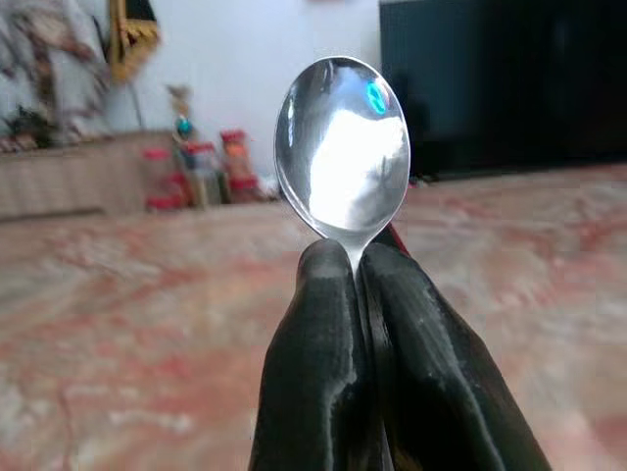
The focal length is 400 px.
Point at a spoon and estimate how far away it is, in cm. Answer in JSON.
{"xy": [343, 147], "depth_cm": 11.7}
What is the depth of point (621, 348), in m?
0.31
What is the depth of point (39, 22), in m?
1.16
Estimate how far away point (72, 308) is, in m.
0.48
